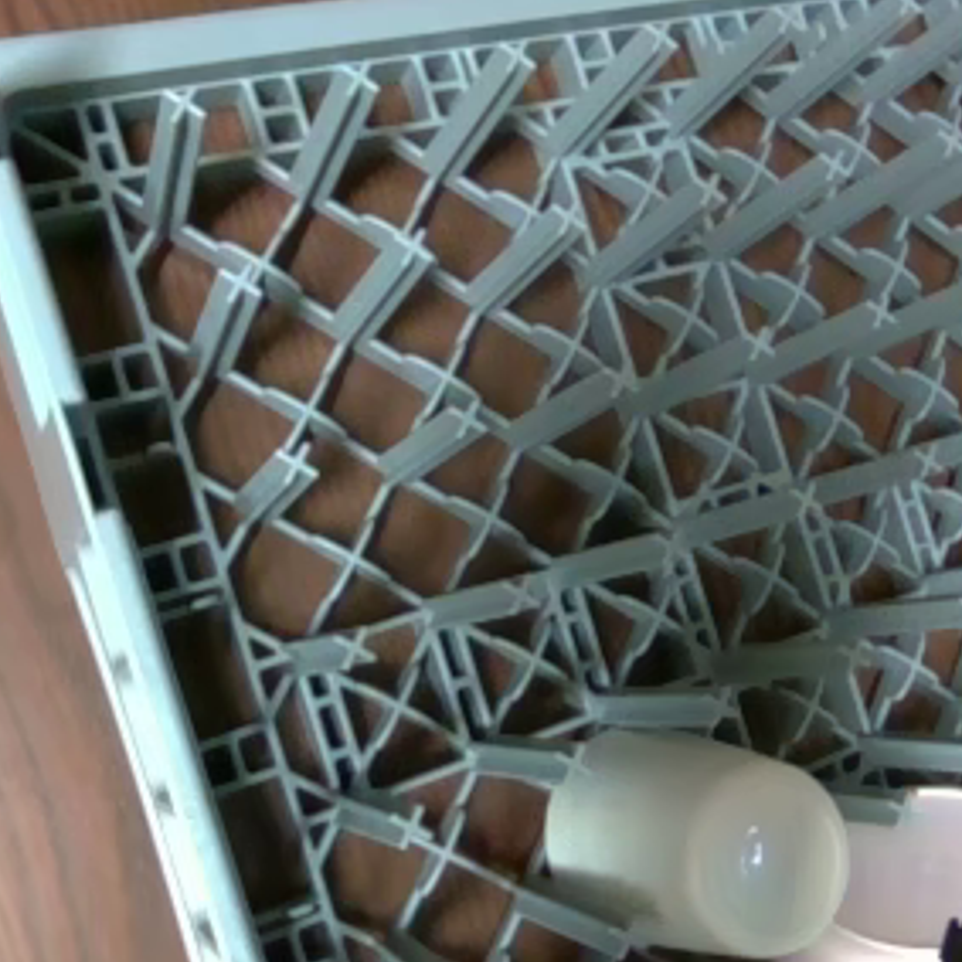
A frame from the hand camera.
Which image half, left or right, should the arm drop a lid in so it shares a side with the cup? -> right
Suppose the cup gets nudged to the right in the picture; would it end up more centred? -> no
